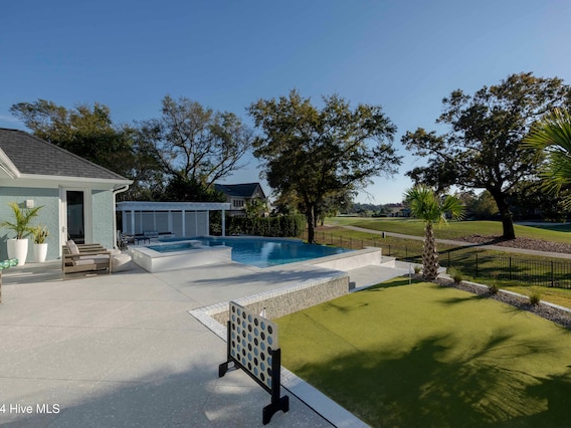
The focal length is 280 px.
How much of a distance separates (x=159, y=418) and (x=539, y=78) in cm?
2477

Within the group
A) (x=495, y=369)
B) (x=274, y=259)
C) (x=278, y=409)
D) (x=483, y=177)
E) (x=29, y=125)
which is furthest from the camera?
(x=29, y=125)

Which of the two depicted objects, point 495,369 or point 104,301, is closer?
point 495,369

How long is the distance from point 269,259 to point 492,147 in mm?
15608

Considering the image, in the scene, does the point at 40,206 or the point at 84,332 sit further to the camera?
the point at 40,206

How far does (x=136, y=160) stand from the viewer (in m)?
26.3

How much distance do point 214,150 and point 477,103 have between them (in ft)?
79.6

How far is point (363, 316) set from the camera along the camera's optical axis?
651 cm

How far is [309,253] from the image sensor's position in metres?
16.9

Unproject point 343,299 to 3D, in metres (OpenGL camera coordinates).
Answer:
(1.58, -2.35, -7.71)

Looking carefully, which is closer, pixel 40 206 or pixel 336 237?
pixel 40 206

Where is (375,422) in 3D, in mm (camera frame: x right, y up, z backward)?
(992, -2294, -3098)

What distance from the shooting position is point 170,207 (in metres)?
20.9

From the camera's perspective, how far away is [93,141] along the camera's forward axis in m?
24.1

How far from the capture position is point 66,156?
11.0m

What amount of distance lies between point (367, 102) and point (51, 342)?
70.3ft

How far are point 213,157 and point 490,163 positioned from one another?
83.8ft

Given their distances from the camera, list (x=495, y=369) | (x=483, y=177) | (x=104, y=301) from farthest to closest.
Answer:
1. (x=483, y=177)
2. (x=104, y=301)
3. (x=495, y=369)

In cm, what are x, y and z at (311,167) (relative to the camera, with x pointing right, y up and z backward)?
(189, 340, -2062)

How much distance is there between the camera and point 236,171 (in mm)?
33259

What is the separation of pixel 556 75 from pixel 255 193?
33091 mm

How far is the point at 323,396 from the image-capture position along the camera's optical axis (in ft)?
9.71

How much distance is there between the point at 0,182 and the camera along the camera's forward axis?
913 cm
